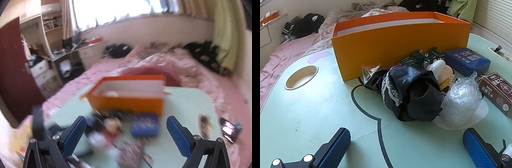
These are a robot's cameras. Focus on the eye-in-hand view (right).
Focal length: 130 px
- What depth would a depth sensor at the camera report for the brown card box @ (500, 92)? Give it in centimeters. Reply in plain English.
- Seen from the camera, the brown card box @ (500, 92) lies at a depth of 13.3 centimetres.
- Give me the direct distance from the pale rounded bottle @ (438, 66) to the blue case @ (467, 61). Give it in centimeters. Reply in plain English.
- The Euclidean distance from the pale rounded bottle @ (438, 66) to the blue case @ (467, 61) measures 7.1 centimetres.
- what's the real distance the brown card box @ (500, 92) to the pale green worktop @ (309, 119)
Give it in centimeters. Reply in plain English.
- The straight-line distance between the brown card box @ (500, 92) and the pale green worktop @ (309, 119) is 23.3 centimetres.
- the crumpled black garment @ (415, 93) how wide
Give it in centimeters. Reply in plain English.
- The physical width of the crumpled black garment @ (415, 93) comes out to 5.9 centimetres.
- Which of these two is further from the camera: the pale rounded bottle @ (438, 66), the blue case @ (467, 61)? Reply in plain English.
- Between the pale rounded bottle @ (438, 66) and the blue case @ (467, 61), the greater distance from the camera belongs to the blue case.
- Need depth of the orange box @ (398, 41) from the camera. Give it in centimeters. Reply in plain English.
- In this image, the depth of the orange box @ (398, 41) is roughly 17.2 centimetres.
